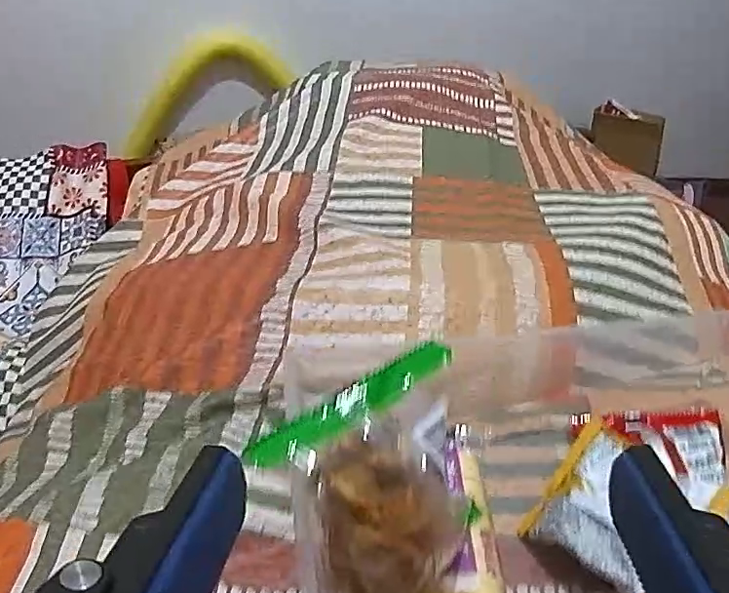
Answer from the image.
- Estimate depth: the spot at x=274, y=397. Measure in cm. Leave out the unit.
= 35.3
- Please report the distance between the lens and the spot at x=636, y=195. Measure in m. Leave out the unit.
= 0.560
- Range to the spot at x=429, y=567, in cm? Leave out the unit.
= 19.9
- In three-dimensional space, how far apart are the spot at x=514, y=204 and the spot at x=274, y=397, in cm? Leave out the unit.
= 30.4
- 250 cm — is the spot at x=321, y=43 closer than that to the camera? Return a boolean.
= True
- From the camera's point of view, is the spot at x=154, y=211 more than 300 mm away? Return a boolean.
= True
